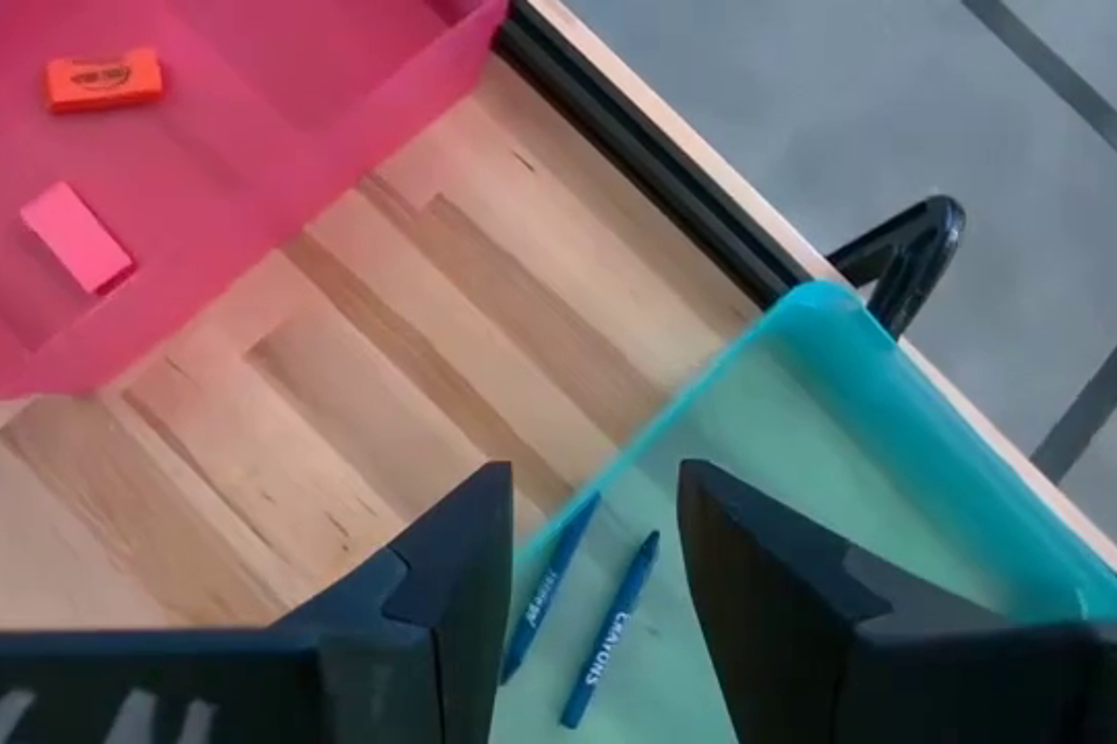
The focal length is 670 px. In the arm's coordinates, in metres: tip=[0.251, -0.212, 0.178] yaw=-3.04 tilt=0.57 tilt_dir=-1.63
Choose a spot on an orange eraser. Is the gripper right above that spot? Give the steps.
Orange eraser: pixel (87, 83)
Spot straight below the gripper: (519, 501)
Gap right in the picture ≈ -0.194 m
Gap up in the picture ≈ 0.177 m
Picture right, in the arm's axes = (cos(yaw), sin(yaw)) = (cos(-3.04), sin(-3.04)) = (-0.995, -0.101)
Picture up, in the arm's axes = (-sin(yaw), cos(yaw)) = (0.101, -0.995)
Move = gap right * picture right + gap up * picture up = -0.194 * (-0.995, -0.101) + 0.177 * (0.101, -0.995) = (0.211, -0.157) m
Goal = tip + move = (0.251, -0.212) + (0.211, -0.157) = (0.462, -0.369) m
Length of the move = sqrt(0.211^2 + (-0.157)^2) = 0.263 m
Lined up (within 0.02 m)? 0.263 >= 0.02, so no
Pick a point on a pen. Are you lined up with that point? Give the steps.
Pen: pixel (640, 567)
Spot straight below the gripper: (519, 501)
Gap right in the picture ≈ 0.053 m
Gap up in the picture ≈ -0.029 m
Picture right, in the arm's axes = (cos(yaw), sin(yaw)) = (cos(-3.04), sin(-3.04)) = (-0.995, -0.101)
Picture up, in the arm's axes = (-sin(yaw), cos(yaw)) = (0.101, -0.995)
Move = gap right * picture right + gap up * picture up = 0.053 * (-0.995, -0.101) + (-0.029) * (0.101, -0.995) = (-0.056, 0.024) m
Goal = tip + move = (0.251, -0.212) + (-0.056, 0.024) = (0.195, -0.188) m
Length of the move = sqrt((-0.056)^2 + 0.024^2) = 0.061 m
Lined up (within 0.02 m)? 0.061 >= 0.02, so no
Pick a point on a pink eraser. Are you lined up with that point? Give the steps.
Pink eraser: pixel (61, 220)
Spot straight below the gripper: (519, 501)
Gap right in the picture ≈ -0.197 m
Gap up in the picture ≈ 0.114 m
Picture right, in the arm's axes = (cos(yaw), sin(yaw)) = (cos(-3.04), sin(-3.04)) = (-0.995, -0.101)
Picture up, in the arm's axes = (-sin(yaw), cos(yaw)) = (0.101, -0.995)
Move = gap right * picture right + gap up * picture up = -0.197 * (-0.995, -0.101) + 0.114 * (0.101, -0.995) = (0.208, -0.094) m
Goal = tip + move = (0.251, -0.212) + (0.208, -0.094) = (0.459, -0.306) m
Length of the move = sqrt(0.208^2 + (-0.094)^2) = 0.228 m
Lined up (within 0.02 m)? 0.228 >= 0.02, so no
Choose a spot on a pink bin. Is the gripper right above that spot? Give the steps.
Pink bin: pixel (309, 81)
Spot straight below the gripper: (519, 501)
Gap right in the picture ≈ -0.103 m
Gap up in the picture ≈ 0.192 m
Picture right, in the arm's axes = (cos(yaw), sin(yaw)) = (cos(-3.04), sin(-3.04)) = (-0.995, -0.101)
Picture up, in the arm's axes = (-sin(yaw), cos(yaw)) = (0.101, -0.995)
Move = gap right * picture right + gap up * picture up = -0.103 * (-0.995, -0.101) + 0.192 * (0.101, -0.995) = (0.122, -0.181) m
Goal = tip + move = (0.251, -0.212) + (0.122, -0.181) = (0.373, -0.393) m
Length of the move = sqrt(0.122^2 + (-0.181)^2) = 0.218 m
Lined up (within 0.02 m)? 0.218 >= 0.02, so no
